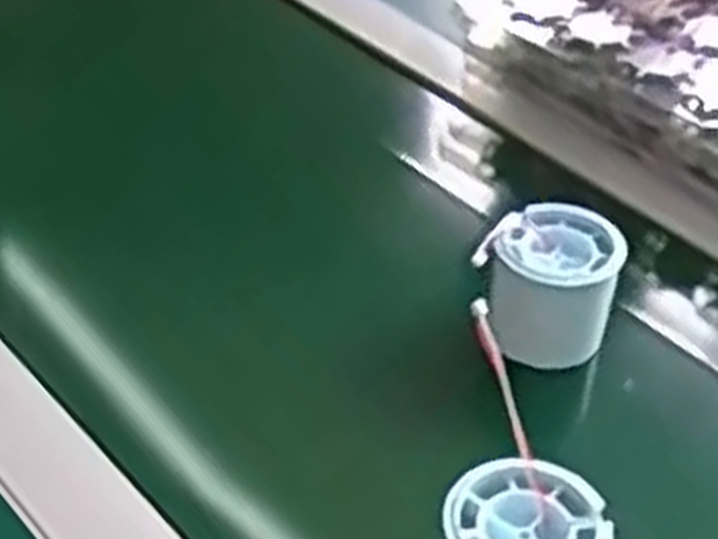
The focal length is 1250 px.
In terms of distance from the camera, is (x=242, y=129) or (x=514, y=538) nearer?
(x=514, y=538)

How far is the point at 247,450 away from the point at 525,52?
115.1 cm

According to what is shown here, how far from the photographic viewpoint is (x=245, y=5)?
1390 mm

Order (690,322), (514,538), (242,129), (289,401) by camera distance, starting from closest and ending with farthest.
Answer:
(514,538), (690,322), (242,129), (289,401)

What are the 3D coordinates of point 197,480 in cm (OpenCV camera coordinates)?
(-23.4, 30.5, 179.5)

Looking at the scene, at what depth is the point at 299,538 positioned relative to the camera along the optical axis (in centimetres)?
185.5

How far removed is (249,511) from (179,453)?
0.423 ft

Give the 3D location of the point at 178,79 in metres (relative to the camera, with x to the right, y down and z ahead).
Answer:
(-0.205, -0.215, 1.425)

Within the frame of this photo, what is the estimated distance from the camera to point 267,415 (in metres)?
1.747

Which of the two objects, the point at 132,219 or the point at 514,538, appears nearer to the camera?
the point at 514,538

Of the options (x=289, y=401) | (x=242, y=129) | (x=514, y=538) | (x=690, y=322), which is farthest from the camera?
(x=289, y=401)

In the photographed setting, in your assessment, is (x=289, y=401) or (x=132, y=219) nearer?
(x=132, y=219)

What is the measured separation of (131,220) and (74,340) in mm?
247

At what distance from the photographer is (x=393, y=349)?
5.711 feet

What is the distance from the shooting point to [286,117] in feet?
4.836

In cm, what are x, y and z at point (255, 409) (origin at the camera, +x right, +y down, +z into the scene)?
(-14.5, 19.6, 174.6)

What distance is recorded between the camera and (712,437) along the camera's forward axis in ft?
2.075

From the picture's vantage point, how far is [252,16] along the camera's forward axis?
1.379 meters

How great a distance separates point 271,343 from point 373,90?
1.208ft

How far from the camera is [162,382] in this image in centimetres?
168.9

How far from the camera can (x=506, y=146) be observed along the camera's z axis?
76.0 centimetres

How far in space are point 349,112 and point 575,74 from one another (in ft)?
2.864

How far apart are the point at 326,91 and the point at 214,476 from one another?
0.607m
